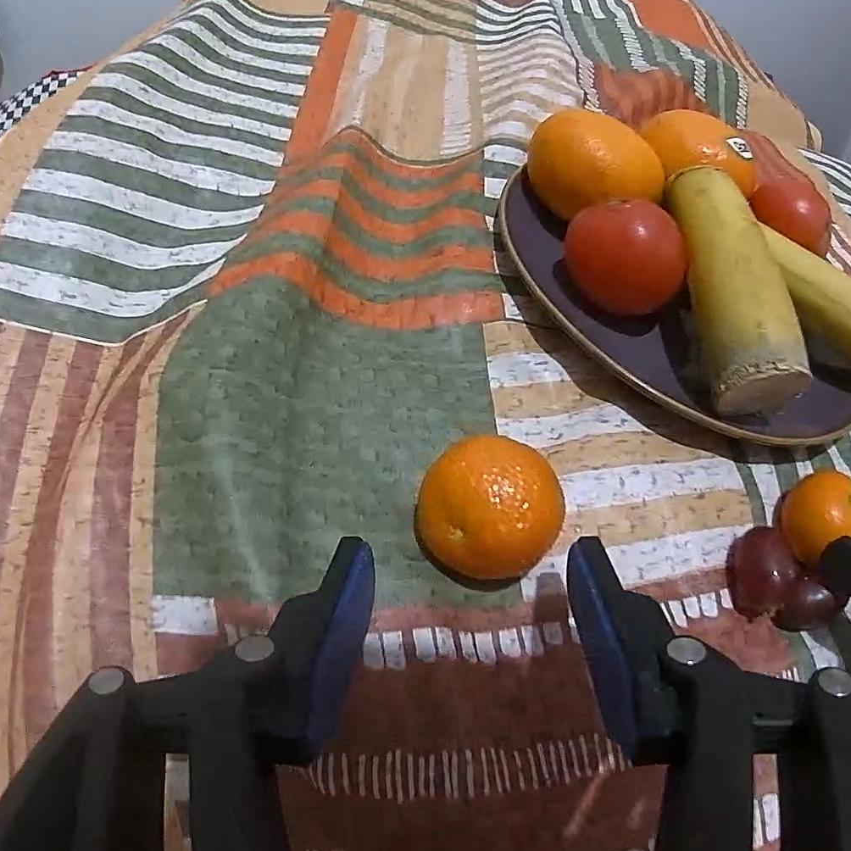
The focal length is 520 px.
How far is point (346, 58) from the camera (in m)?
0.282
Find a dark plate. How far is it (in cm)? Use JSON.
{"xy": [653, 355], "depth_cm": 18.0}
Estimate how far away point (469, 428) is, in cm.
16.3
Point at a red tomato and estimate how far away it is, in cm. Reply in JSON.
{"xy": [625, 252], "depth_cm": 16.7}
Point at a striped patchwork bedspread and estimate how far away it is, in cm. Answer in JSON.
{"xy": [191, 336], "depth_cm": 14.0}
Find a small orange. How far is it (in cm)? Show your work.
Position in the image: (488, 504)
Opposite edges: (425, 475), (555, 540)
Size in the image = √((555 − 425)² + (540 − 475)²) = 145 px
Real size ≈ 3.6 cm
Distance = focal length × real size ÷ size in the image = 520 × 3.6 ÷ 145 = 12.9 cm
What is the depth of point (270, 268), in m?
0.160
